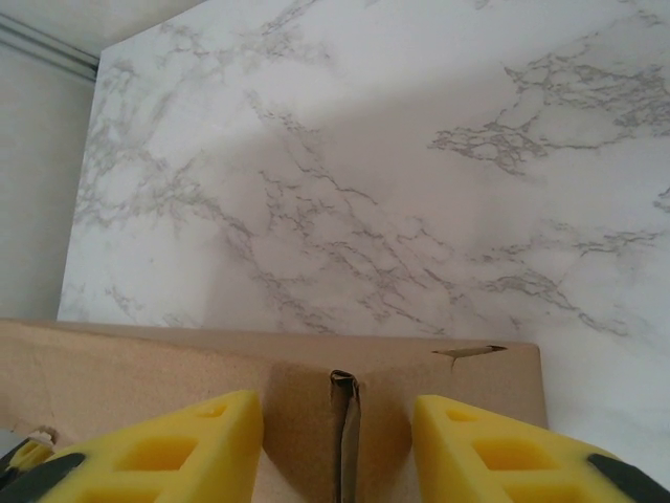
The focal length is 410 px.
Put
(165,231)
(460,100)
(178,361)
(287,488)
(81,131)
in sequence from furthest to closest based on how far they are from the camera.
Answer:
(81,131) > (165,231) > (460,100) > (178,361) > (287,488)

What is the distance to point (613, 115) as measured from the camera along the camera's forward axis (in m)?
0.192

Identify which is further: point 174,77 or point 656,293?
point 174,77

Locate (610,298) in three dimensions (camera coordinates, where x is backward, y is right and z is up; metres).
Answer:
(-0.185, 0.125, -0.020)

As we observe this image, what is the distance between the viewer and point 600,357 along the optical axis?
0.607 ft

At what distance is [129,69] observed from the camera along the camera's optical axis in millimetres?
527

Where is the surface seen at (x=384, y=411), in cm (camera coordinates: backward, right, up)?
(-9.8, 1.2, -3.7)

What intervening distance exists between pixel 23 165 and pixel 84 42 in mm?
199

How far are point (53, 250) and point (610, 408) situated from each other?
71.6 centimetres

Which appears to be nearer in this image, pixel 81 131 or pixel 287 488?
pixel 287 488

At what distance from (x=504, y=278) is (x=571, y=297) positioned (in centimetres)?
3.2

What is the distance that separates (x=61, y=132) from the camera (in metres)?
0.629

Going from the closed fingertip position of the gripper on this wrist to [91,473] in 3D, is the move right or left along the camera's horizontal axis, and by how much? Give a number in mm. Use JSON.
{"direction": "left", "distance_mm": 35}

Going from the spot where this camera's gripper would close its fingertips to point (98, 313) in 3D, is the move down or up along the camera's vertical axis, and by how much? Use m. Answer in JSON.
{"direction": "down", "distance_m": 0.037}

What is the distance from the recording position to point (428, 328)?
238 millimetres

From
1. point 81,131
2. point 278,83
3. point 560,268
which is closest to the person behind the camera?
point 560,268

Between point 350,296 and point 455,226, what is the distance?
8.3 centimetres

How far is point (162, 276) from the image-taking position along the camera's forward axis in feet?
1.383

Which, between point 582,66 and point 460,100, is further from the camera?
point 460,100

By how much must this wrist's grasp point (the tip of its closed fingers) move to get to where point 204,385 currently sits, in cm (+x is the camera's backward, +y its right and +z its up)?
(-2.6, -3.8, -0.2)

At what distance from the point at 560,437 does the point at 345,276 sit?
0.212 m

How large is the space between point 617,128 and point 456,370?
146mm

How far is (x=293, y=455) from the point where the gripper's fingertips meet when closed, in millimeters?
15

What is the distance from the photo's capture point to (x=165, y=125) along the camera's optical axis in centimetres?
45.2

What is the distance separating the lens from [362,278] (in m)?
0.270

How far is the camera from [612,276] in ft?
0.609

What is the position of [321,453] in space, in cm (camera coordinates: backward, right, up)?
(-9.1, -0.3, -4.4)
